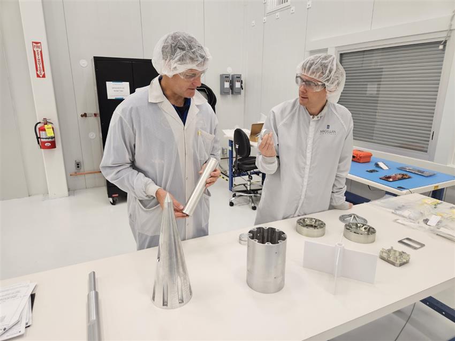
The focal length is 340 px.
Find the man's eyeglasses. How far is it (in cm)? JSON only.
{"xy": [309, 84], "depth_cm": 160.0}
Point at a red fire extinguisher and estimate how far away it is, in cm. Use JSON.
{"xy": [45, 135], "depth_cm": 357.6}
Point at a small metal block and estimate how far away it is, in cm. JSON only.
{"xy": [394, 256], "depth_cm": 125.0}
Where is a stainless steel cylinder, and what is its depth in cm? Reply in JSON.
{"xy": [266, 259], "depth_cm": 104.0}
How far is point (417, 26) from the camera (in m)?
2.676
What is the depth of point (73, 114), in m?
4.017
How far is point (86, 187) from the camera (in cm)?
433.0
